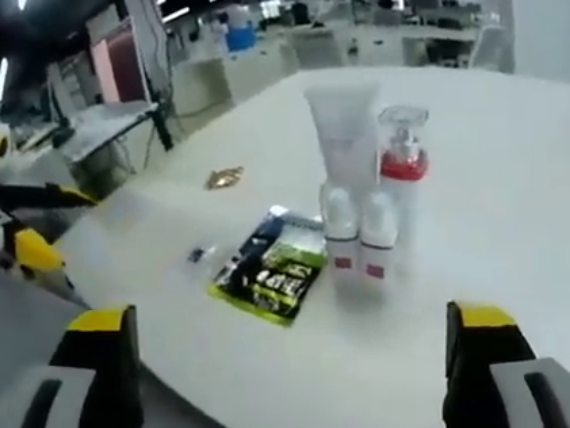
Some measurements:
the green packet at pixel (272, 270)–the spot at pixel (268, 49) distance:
270.6 centimetres.
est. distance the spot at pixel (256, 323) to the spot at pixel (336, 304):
8.3 centimetres.
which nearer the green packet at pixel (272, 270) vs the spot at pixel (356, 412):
The spot at pixel (356, 412).
